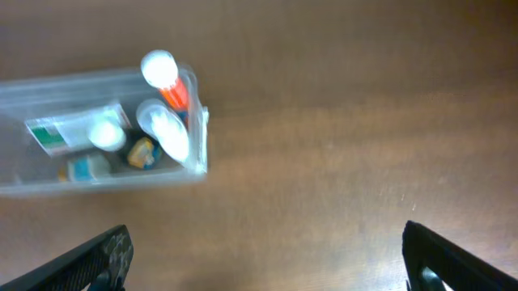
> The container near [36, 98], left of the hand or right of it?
From what I can see, left.
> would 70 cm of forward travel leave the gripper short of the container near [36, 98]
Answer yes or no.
no
